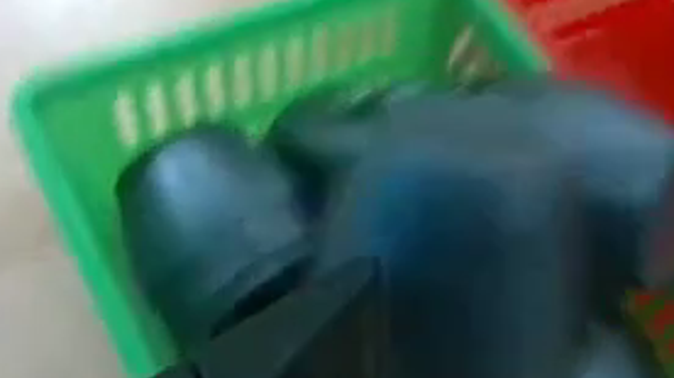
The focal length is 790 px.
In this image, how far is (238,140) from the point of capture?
0.636ft

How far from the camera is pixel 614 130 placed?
0.472 ft

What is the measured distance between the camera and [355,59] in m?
0.217

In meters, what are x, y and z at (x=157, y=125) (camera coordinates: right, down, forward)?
(-0.041, -0.016, 0.203)

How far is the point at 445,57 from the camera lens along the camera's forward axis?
8.69 inches

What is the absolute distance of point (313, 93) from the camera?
20.7 cm

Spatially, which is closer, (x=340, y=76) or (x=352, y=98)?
(x=352, y=98)

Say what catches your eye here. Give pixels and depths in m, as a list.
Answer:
- grey tube [457, 259]: 0.125 m

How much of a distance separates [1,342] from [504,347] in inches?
5.38

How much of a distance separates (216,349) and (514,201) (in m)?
0.057

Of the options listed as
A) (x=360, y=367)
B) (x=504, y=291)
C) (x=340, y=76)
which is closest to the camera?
(x=360, y=367)

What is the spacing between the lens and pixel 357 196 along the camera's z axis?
135mm

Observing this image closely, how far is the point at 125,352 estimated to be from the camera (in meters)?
0.154

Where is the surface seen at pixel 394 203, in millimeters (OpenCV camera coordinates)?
(10, 2, 129)

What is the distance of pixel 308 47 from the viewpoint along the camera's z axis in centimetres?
20.8

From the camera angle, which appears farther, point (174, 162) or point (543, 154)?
point (174, 162)

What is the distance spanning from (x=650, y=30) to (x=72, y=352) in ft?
0.694

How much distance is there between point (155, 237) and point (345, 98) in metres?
0.054
